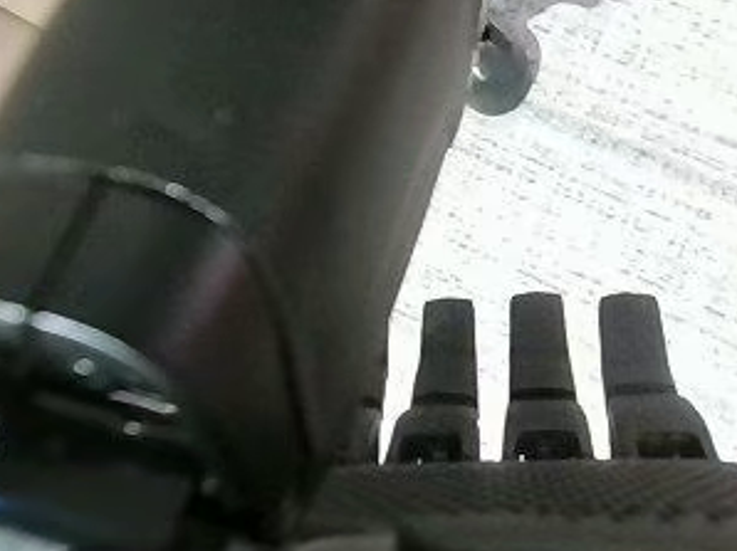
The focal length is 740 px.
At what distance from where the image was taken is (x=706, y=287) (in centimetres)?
55.4

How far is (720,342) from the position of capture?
55.0 cm

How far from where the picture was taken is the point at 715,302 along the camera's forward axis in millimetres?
552

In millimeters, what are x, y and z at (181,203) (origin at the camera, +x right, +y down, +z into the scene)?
(-13, -5, 54)

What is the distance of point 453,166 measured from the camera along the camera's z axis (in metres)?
0.60

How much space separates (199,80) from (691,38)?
1.951 ft

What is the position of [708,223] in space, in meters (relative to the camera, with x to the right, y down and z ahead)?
(0.261, -0.040, 0.555)

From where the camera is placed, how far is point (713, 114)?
0.56 m

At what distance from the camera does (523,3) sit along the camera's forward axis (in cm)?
59.6

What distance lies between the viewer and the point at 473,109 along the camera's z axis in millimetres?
600

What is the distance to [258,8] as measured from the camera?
0.06 meters

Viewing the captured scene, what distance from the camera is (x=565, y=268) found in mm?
579

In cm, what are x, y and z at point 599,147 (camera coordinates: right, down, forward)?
(18.3, -10.2, 57.7)
